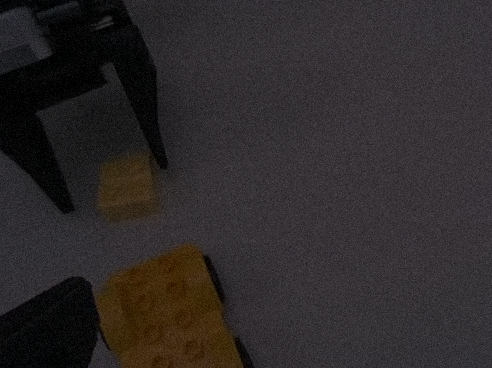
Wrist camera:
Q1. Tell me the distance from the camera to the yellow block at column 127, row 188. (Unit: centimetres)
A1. Depth: 27.4 centimetres.

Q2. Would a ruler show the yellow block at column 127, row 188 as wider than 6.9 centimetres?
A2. no

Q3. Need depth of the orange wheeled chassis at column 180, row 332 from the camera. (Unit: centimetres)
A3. About 22.5 centimetres.

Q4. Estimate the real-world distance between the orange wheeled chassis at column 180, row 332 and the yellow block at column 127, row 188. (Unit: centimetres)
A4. Somewhere around 9.4 centimetres.

